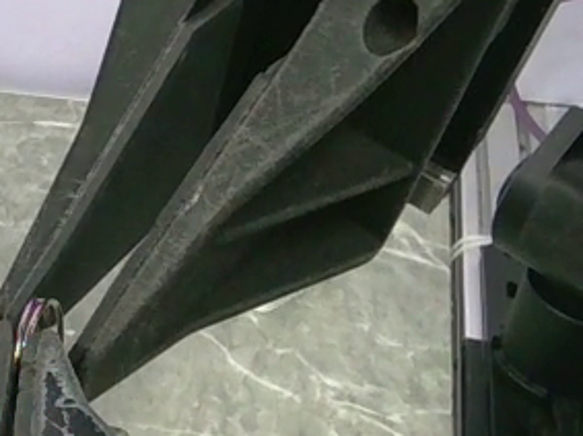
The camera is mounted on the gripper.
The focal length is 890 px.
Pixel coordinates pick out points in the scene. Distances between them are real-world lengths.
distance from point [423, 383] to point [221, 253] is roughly 0.367 metres
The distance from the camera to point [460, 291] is 0.571 metres.
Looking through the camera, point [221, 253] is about 0.161 metres away.
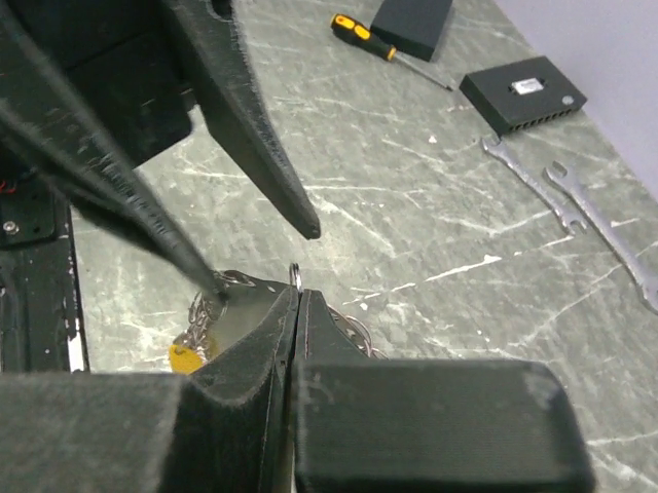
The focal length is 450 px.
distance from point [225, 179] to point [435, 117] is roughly 0.298 metres
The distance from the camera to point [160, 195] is 0.471 metres.
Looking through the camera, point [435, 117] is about 0.604 metres away.
